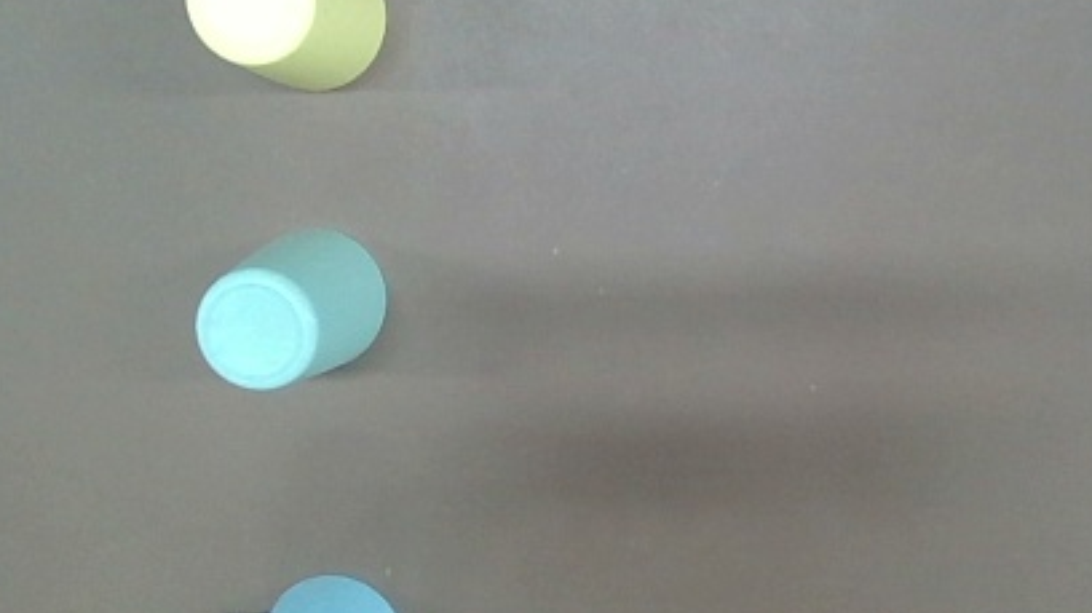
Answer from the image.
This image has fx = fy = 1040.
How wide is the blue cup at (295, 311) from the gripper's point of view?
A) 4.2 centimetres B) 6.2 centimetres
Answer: B
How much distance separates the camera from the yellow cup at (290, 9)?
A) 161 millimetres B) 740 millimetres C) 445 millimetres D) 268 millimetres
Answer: C
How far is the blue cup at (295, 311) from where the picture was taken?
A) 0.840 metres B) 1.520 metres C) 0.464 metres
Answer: C
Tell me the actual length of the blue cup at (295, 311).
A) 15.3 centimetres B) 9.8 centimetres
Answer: B
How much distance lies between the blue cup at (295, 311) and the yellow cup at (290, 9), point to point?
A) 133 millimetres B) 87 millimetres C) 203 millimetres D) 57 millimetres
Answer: A
